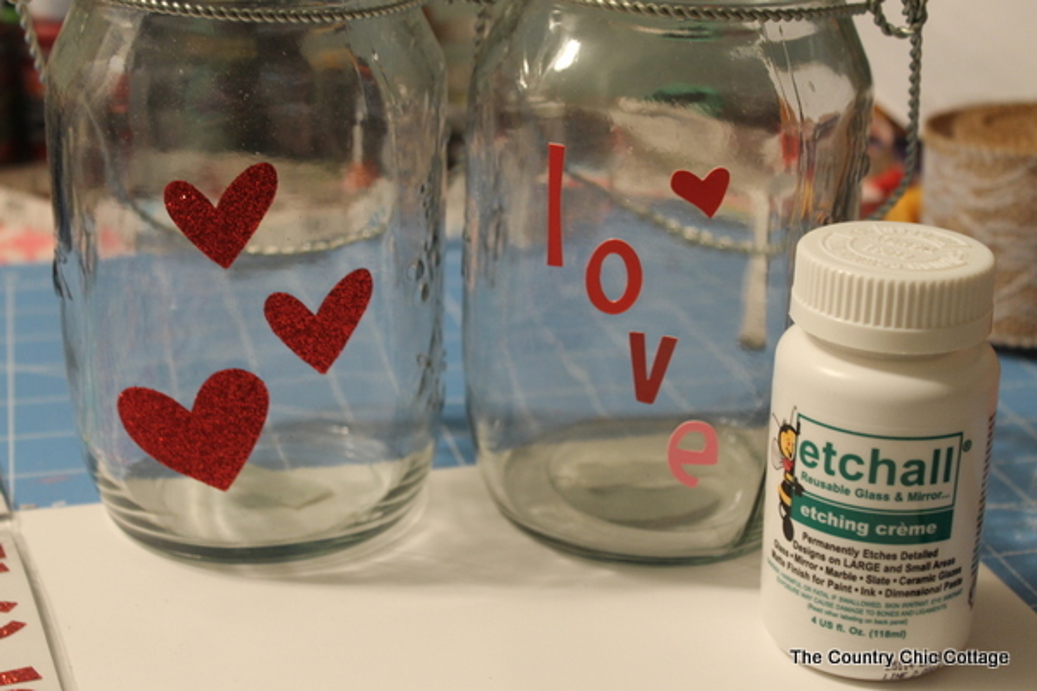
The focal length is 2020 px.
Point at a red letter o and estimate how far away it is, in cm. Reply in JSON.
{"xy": [631, 277], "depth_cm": 50.3}
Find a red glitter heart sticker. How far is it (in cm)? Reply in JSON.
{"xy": [201, 427], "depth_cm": 50.4}
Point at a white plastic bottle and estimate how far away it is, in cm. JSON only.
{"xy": [880, 450], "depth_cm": 44.2}
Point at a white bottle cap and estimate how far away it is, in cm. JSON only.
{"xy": [892, 287], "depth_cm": 43.3}
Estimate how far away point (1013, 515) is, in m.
0.56
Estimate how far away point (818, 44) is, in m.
0.49
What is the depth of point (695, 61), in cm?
48.9
